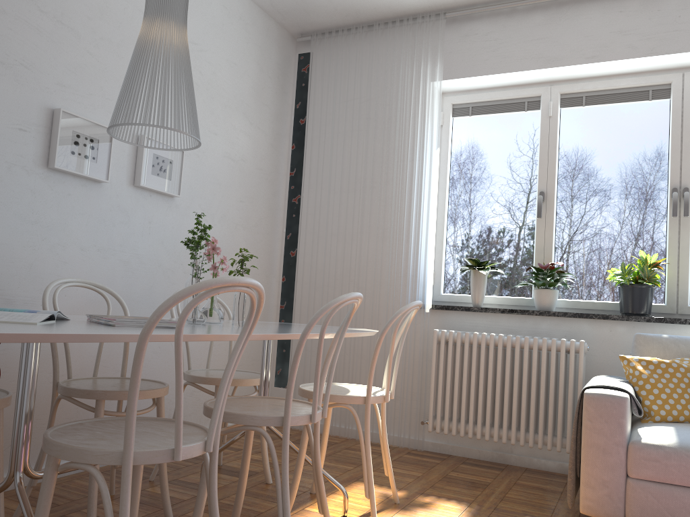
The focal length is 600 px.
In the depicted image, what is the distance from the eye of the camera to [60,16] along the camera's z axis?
2.73m

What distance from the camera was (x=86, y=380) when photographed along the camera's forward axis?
7.81ft

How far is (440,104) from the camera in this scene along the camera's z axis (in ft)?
12.9

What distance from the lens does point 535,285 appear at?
359 centimetres

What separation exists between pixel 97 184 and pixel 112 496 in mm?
1458

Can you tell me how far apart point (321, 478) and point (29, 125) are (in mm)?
1947

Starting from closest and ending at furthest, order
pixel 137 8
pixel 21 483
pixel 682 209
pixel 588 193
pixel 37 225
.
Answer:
pixel 21 483 < pixel 37 225 < pixel 137 8 < pixel 682 209 < pixel 588 193

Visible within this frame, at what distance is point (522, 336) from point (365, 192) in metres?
1.42

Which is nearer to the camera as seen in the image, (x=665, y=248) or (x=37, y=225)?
(x=37, y=225)

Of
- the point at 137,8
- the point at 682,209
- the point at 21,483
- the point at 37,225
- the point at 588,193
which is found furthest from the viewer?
the point at 588,193

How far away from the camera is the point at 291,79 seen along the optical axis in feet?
14.9

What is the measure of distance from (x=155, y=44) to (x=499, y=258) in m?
2.76

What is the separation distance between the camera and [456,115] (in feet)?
13.8

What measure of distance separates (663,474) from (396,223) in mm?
2219

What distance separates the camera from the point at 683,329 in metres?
3.27

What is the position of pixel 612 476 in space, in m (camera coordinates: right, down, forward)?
(1.05, 0.81, 2.34)

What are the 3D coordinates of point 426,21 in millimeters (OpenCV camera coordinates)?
(549, -1664, 4009)

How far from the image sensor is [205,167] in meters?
3.67

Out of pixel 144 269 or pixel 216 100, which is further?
pixel 216 100

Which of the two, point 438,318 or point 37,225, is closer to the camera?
point 37,225

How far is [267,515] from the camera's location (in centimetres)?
244

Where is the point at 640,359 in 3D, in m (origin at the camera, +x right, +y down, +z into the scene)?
(1.38, 0.43, 2.80)

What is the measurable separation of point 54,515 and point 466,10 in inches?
143
